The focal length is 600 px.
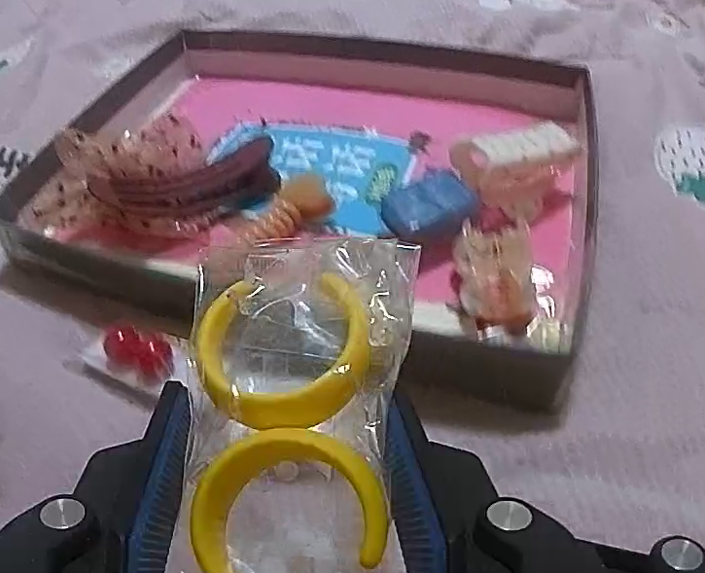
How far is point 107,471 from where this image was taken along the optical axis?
85mm

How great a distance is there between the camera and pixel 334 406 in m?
0.117

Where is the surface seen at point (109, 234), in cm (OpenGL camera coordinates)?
(-13.2, 2.7, -30.5)

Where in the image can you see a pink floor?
(564,233)

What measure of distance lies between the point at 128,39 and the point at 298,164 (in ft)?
0.834

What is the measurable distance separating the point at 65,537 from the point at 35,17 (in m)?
0.663

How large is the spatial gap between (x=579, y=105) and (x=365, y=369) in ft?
1.012

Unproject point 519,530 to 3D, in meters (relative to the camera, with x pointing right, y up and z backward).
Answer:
(0.024, -0.034, -0.076)

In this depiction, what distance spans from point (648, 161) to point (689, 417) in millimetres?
167

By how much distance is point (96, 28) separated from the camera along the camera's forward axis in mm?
502

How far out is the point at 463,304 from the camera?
26.5cm

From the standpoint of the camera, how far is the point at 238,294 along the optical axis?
135 mm

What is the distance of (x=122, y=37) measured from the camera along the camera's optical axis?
474 millimetres

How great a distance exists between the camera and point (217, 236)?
0.312 m

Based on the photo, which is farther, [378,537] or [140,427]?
[140,427]

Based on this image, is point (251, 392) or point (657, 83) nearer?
point (251, 392)

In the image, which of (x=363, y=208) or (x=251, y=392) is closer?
(x=251, y=392)

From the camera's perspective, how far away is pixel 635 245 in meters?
0.283
